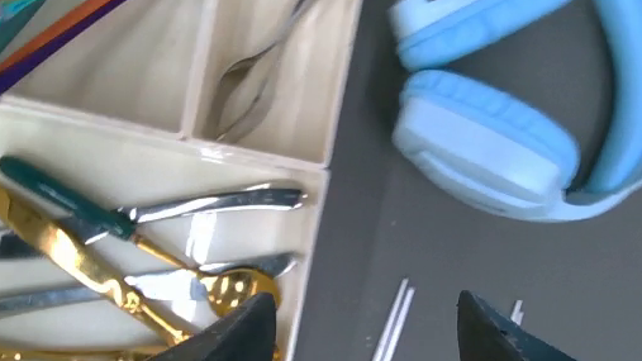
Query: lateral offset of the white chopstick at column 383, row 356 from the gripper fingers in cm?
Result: Right 0.7 cm.
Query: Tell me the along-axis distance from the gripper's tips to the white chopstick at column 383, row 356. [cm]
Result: 8.1 cm.
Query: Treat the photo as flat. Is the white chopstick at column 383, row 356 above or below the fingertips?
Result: Below.
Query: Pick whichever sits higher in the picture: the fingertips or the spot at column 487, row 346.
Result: The fingertips.
